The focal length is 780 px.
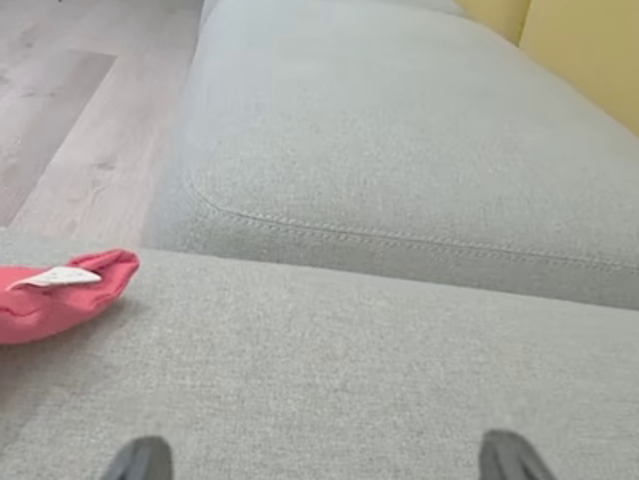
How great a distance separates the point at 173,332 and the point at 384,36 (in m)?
0.908

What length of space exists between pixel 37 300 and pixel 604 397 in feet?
0.810

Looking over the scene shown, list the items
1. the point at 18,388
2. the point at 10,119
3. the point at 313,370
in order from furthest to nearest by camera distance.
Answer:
1. the point at 10,119
2. the point at 313,370
3. the point at 18,388

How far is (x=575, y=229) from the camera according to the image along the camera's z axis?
0.653 metres

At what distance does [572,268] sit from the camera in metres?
0.631

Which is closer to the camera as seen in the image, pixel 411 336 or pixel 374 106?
pixel 411 336

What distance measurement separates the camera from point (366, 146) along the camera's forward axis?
70.3 cm

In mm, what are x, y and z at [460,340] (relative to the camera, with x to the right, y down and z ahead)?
(70, 49, 384)

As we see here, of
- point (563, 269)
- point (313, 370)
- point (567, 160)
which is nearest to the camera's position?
point (313, 370)

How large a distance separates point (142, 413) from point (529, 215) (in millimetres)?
446

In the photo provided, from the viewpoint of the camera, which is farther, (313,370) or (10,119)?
(10,119)

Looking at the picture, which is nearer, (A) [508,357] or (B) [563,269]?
(A) [508,357]

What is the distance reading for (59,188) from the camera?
146.0 cm

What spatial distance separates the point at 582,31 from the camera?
4.417 feet

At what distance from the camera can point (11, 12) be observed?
2722 mm

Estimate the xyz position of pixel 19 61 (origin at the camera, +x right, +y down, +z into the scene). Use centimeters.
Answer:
(-79.8, -46.7, 219.3)

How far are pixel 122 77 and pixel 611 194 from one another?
172.9 centimetres

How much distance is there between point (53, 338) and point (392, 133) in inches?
18.41

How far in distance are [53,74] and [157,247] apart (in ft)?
5.403

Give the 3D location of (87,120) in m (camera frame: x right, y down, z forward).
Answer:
(-0.520, -0.260, 1.824)

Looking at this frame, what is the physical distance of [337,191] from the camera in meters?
0.638

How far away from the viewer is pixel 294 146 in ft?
2.258

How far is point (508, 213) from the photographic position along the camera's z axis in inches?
25.68
